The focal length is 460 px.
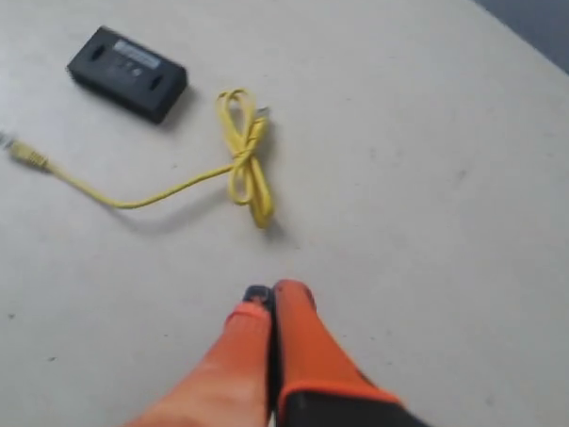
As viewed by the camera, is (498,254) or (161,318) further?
(498,254)

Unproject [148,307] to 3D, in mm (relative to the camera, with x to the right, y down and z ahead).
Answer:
(-103, 71, 353)

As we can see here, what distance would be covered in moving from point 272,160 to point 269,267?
3.72 inches

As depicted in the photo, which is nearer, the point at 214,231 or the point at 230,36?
the point at 214,231

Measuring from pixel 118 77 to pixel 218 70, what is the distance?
9.2 centimetres

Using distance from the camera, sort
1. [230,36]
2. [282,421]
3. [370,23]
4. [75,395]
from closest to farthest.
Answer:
[282,421] < [75,395] < [230,36] < [370,23]

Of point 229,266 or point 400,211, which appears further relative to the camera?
point 400,211

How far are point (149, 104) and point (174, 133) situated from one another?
0.034 meters

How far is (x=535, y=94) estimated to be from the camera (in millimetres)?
469

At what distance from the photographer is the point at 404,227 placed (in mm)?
403

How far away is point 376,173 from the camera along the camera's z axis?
41.6 centimetres

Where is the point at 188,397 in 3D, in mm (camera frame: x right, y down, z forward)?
(-14, 27, 70)

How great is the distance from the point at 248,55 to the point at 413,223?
0.219 metres

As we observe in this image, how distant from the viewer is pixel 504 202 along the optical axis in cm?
42.5

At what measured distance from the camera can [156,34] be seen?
1.410ft

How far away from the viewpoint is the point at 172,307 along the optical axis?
0.356 meters

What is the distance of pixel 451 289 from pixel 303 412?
0.353 meters

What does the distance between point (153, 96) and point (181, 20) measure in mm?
107

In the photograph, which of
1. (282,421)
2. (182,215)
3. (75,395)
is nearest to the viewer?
(282,421)

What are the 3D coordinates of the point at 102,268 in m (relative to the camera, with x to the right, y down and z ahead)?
(-0.139, 0.042, 0.356)

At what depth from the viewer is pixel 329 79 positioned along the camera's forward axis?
44.2cm

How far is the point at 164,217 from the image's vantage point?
1.231 ft

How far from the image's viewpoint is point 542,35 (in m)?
0.561
